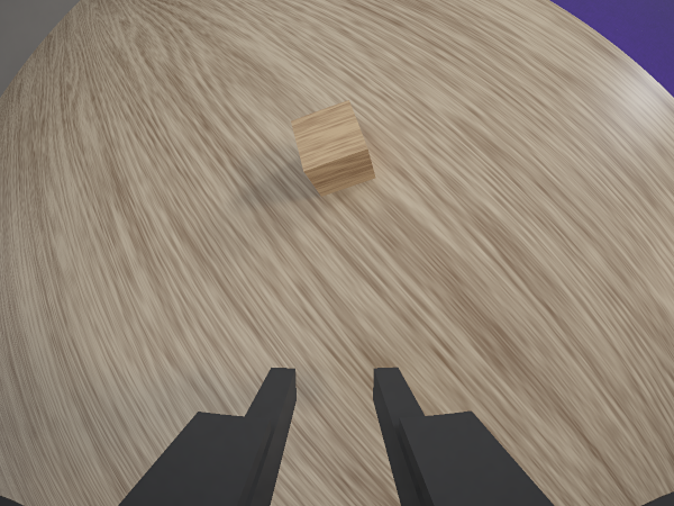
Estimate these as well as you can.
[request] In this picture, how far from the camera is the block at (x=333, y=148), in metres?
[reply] 0.149 metres
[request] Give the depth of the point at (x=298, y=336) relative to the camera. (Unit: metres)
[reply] 0.164 metres
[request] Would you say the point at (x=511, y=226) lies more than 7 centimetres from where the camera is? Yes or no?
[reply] yes
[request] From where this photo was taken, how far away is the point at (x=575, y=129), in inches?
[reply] 6.1 inches
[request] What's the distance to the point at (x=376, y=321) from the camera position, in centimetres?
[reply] 15.8 centimetres
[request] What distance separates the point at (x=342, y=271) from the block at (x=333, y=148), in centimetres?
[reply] 6.0 centimetres
